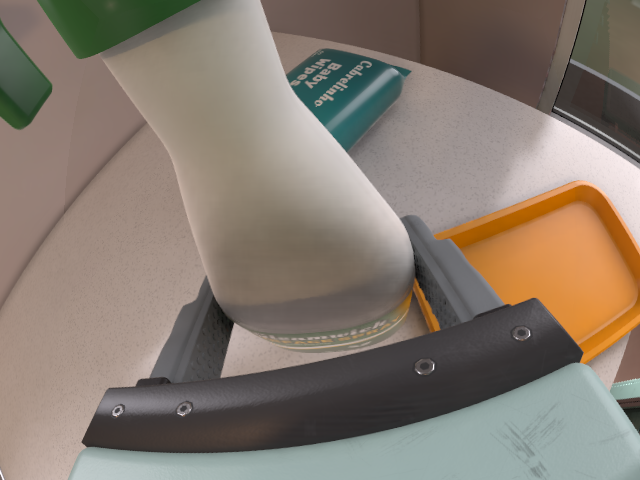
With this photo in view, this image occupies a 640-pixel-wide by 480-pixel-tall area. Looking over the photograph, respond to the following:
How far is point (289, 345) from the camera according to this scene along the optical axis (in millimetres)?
142

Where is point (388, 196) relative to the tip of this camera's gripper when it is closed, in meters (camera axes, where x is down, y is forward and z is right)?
(-0.047, 0.123, 0.061)

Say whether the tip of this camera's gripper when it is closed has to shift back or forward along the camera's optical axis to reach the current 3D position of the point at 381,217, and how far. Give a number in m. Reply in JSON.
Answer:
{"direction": "back", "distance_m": 0.062}

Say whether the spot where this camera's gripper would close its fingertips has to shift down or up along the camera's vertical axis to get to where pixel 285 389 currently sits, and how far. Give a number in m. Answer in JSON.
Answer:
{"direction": "down", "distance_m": 0.020}

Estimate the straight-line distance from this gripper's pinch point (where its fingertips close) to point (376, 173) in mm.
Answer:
163

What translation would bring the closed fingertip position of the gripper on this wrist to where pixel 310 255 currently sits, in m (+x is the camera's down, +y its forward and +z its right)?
(-0.005, -0.074, 0.000)

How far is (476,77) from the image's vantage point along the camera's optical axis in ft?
2.92

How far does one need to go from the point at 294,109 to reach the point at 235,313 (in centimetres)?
7.8

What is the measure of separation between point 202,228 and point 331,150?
0.03m

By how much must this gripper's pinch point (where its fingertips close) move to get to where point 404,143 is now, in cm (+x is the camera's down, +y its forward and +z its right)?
(-10.3, 14.7, 8.4)

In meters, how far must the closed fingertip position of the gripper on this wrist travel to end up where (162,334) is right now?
0.19

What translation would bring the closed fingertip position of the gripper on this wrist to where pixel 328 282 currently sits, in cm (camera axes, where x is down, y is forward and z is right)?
(0.3, -6.1, 0.5)

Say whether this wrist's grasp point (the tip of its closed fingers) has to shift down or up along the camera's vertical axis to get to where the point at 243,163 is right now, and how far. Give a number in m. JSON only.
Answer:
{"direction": "up", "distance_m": 0.022}

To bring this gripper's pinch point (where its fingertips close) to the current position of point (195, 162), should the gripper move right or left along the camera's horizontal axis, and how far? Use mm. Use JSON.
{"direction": "left", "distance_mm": 20}

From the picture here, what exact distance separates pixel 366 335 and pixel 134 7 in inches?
5.16

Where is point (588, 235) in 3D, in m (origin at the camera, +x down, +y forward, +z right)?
(-0.004, 0.215, 0.231)

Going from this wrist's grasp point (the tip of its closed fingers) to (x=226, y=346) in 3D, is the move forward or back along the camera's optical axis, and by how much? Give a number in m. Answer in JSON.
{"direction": "back", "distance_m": 0.028}

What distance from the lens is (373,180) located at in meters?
0.29

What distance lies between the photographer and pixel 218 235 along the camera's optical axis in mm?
70

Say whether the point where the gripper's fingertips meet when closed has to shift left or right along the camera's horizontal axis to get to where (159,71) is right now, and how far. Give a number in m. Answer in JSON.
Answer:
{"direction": "left", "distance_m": 0.019}
